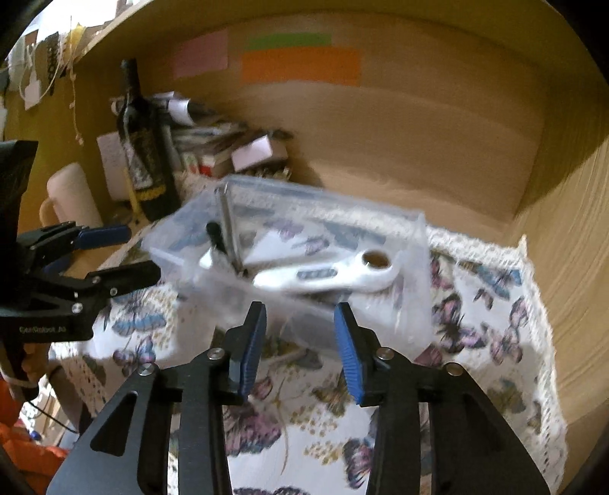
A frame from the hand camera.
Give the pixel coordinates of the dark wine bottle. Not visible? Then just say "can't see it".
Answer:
<144, 152>
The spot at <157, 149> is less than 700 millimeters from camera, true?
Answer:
yes
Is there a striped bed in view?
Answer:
no
